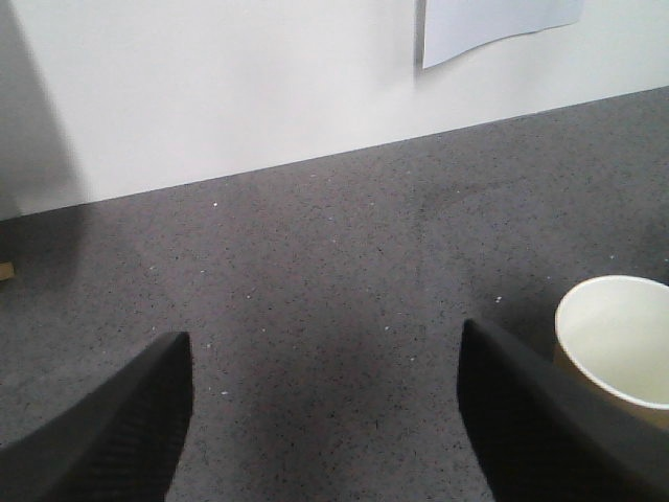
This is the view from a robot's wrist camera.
pixel (569, 314) range from camera: 327 millimetres
viewer distance to pixel (555, 61): 633 millimetres
distance camera to pixel (148, 257): 586 millimetres
pixel (480, 36) compared to pixel (480, 351), nearer: pixel (480, 351)
Euclidean distance pixel (148, 257) to pixel (532, 286): 408 millimetres
pixel (532, 286) depth (from camera): 489 millimetres
